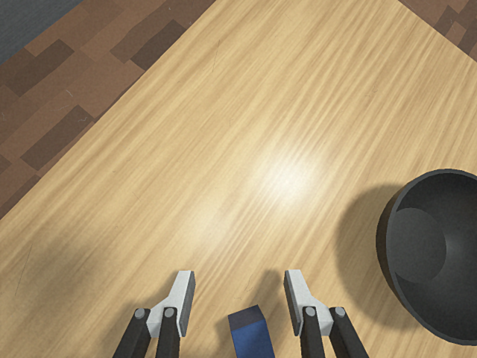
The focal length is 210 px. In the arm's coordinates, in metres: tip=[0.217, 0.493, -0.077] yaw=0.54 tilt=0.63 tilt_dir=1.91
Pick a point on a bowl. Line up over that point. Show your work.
Bowl: at (434, 252)
Spot straight below the gripper: (237, 272)
Offset right in the picture ≈ 0.158 m
Offset up in the picture ≈ 0.008 m
Picture right, in the arm's axes = (cos(yaw), sin(yaw)) = (cos(0.54), sin(0.54)) = (0.858, 0.514)
Picture up, in the arm's axes = (-sin(yaw), cos(yaw)) = (-0.514, 0.858)
Move = offset right × picture right + offset up × picture up = 0.158 × (0.858, 0.514) + 0.008 × (-0.514, 0.858) = (0.131, 0.088) m
New position = tip + move = (0.217, 0.493) + (0.131, 0.088) = (0.348, 0.581) m
Distance to move = √(0.131² + 0.088²) = 0.158 m
Already lined up (within 0.02 m)? 0.158 ≥ 0.02, so no
